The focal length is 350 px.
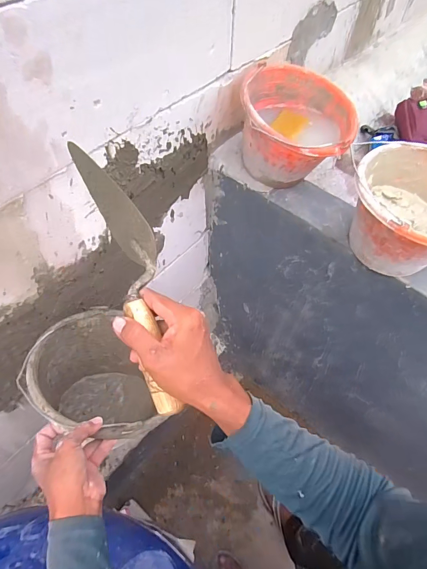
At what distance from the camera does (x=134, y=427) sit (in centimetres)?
51.2

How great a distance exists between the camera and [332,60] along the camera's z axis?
1008 mm

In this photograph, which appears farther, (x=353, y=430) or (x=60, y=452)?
(x=353, y=430)

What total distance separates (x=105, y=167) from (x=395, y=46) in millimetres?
1156

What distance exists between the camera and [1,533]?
57.5 cm

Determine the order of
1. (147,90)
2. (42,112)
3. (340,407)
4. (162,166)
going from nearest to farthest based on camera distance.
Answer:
(42,112) → (147,90) → (162,166) → (340,407)

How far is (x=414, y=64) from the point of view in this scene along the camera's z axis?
45.90 inches

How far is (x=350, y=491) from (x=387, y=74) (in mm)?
1205

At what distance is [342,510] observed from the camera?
35.3 centimetres

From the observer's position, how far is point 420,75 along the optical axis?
3.879 feet

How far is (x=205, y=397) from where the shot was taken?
1.131 feet

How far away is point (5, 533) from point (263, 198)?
0.79 metres

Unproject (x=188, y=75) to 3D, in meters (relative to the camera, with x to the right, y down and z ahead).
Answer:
(-0.044, -0.366, 0.613)

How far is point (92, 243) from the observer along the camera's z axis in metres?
0.66

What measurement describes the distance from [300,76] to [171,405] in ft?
2.35

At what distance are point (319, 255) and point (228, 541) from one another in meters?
1.09

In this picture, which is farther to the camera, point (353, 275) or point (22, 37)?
point (353, 275)

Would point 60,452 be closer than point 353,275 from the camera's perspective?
Yes

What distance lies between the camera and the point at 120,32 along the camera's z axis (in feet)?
1.58

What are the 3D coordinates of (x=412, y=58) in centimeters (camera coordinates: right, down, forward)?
(66.5, -75.8, 117.2)

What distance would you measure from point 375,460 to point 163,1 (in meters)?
1.30

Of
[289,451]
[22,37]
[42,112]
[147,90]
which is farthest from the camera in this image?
[147,90]

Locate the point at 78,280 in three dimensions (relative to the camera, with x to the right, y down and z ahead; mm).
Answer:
(-263, -7, 682)
